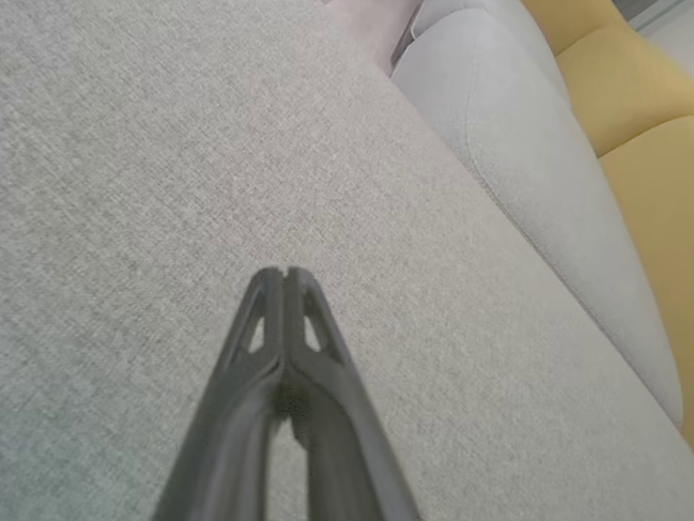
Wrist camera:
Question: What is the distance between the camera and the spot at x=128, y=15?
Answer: That's 19.2 centimetres.

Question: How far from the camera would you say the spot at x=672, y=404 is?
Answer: The depth is 77.8 centimetres.

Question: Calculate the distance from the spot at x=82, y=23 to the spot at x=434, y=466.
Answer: Looks like 20.6 centimetres.

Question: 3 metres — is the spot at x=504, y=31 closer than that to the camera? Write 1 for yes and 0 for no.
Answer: 1

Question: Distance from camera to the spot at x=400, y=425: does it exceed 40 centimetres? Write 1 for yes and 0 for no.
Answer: 0

